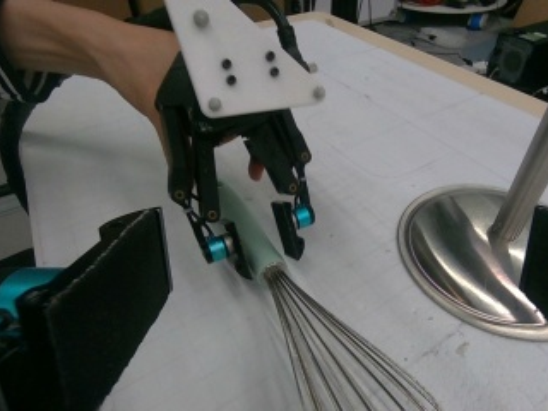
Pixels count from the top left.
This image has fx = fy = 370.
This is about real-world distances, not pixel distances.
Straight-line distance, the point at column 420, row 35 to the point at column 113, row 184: 251 centimetres.
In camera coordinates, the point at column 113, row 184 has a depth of 36 centimetres.
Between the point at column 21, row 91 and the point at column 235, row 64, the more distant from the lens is the point at column 21, row 91.
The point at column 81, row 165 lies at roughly 38 centimetres from the camera.
